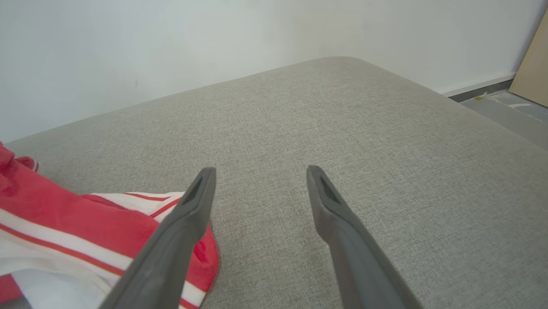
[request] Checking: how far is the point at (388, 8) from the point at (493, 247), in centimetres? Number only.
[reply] 67.3
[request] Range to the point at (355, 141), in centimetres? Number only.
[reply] 23.1
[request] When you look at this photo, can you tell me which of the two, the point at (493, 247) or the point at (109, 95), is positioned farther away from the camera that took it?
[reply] point at (109, 95)
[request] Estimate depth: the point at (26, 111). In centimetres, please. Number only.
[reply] 50.3
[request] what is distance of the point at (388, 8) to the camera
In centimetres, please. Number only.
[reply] 61.6
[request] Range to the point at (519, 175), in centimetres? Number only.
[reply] 18.0
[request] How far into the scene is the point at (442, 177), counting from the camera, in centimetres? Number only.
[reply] 18.7
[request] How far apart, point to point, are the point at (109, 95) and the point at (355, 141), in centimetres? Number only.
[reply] 58.7
